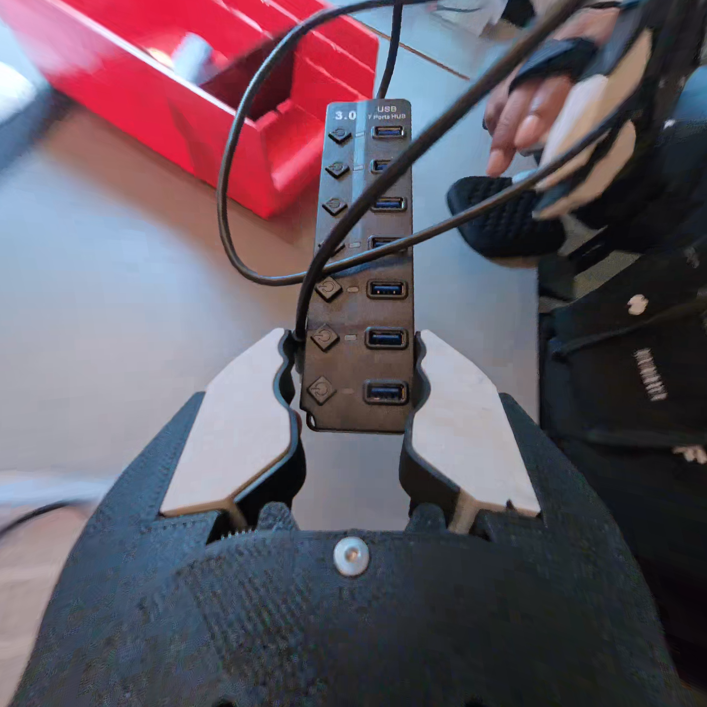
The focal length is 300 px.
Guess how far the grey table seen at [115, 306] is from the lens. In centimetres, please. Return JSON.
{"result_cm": 24.9}

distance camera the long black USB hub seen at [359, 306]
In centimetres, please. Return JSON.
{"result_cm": 12.6}

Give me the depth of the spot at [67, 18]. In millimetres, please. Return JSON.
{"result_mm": 221}

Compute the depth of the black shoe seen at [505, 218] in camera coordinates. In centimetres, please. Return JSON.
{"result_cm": 40.2}

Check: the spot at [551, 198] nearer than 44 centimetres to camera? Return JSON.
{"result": true}

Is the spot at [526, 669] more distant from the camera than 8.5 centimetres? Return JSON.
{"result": false}

